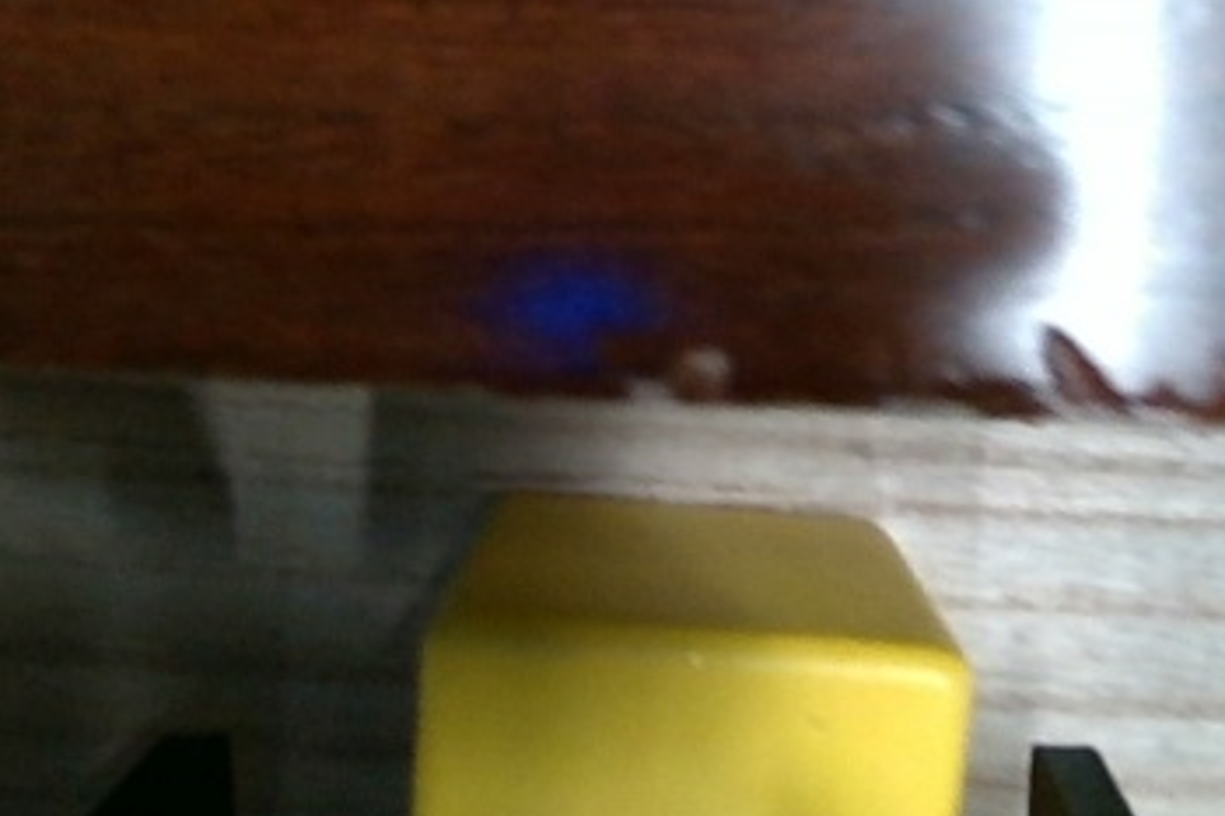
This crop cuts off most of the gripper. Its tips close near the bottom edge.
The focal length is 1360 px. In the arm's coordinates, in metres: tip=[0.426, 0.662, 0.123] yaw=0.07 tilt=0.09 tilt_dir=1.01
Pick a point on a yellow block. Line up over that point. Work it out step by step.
Yellow block: pixel (691, 768)
Where the gripper would land: (644, 778)
Gap right in the picture ~ 0.005 m
Gap up in the picture ~ 0.018 m
Picture right, in the arm's axes = (cos(yaw), sin(yaw)) = (cos(0.07), sin(0.07)) = (0.998, 0.070)
Picture up, in the arm's axes = (-sin(yaw), cos(yaw)) = (-0.070, 0.998)
Move = gap right * picture right + gap up * picture up = 0.005 * (0.998, 0.070) + 0.018 * (-0.070, 0.998) = (0.004, 0.018) m
Goal = tip + move = (0.426, 0.662) + (0.004, 0.018) = (0.430, 0.680) m
Distance to move = sqrt(0.004**2 + 0.018**2) = 0.018 m
Lined up before moving (within 0.02 m)? 0.018 < 0.02, so yes
